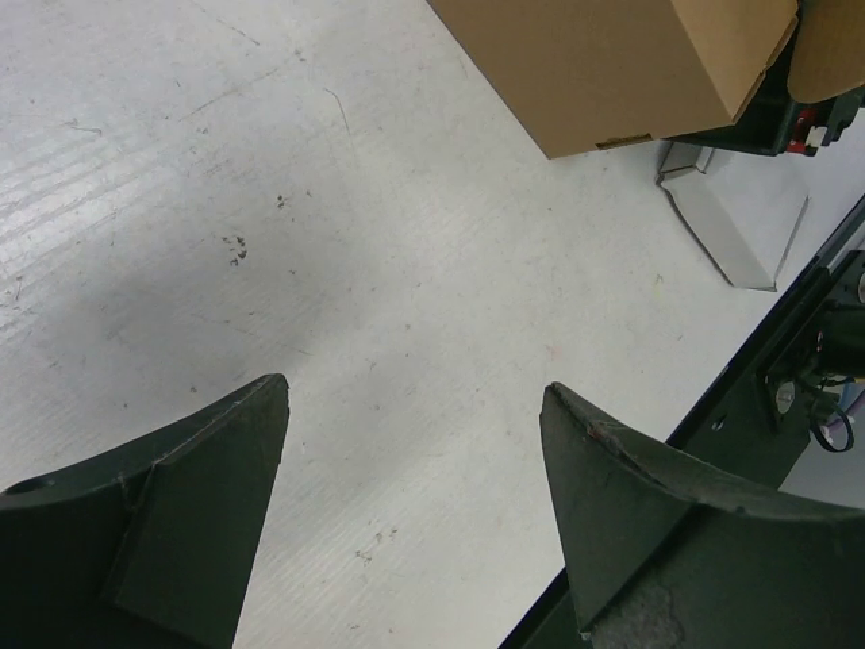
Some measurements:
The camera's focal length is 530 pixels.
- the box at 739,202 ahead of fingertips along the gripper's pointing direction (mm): 200
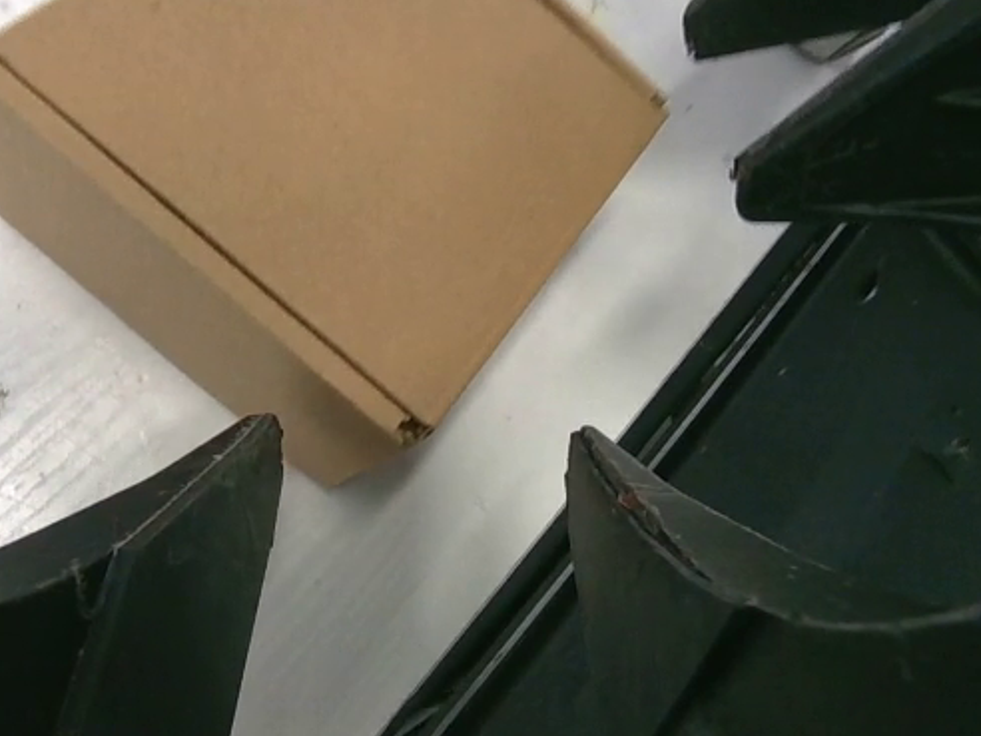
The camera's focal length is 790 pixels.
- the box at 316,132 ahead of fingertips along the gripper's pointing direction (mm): 44
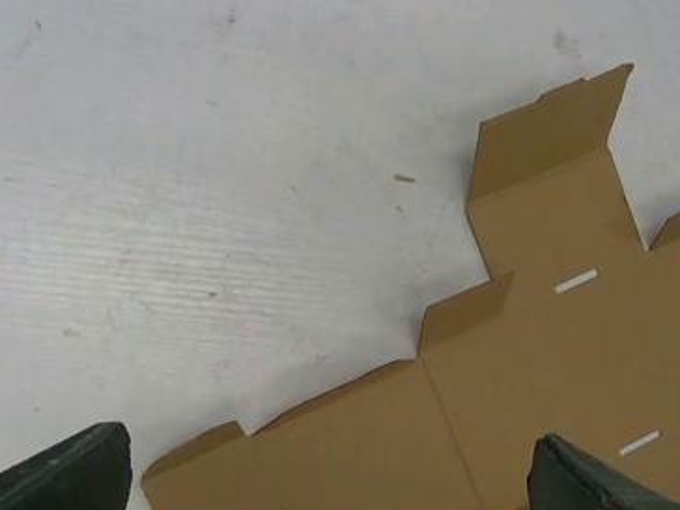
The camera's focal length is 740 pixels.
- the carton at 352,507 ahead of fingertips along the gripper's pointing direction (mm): 110
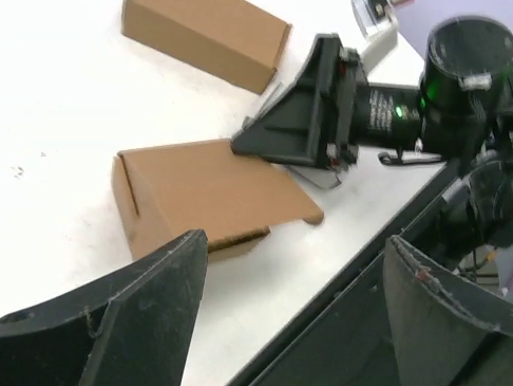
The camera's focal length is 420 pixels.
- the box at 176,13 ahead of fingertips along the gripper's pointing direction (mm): 362
